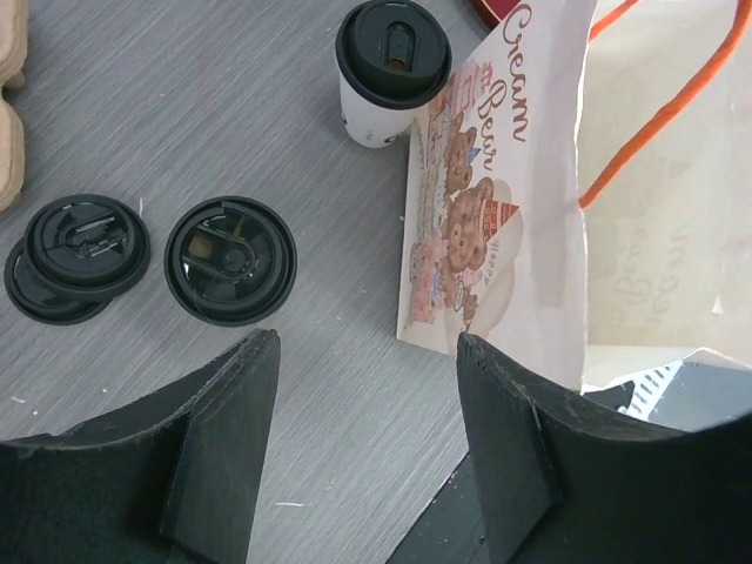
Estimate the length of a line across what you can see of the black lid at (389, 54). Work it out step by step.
Physical size ≈ 8.7 cm
Edge pixels: (337, 54), (450, 54)
Size in pixels = 450 - 337 = 113 px
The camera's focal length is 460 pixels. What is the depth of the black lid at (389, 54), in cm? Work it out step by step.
Distance = focal length · physical size / size in pixels = 460 · 8.7 / 113 = 35.4 cm
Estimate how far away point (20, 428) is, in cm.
37.9
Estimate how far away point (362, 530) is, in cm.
41.1
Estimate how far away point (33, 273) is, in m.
0.35
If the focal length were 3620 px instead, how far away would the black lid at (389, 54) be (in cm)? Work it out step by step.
Distance = focal length · physical size / size in pixels = 3620 · 8.7 / 113 = 278.7 cm
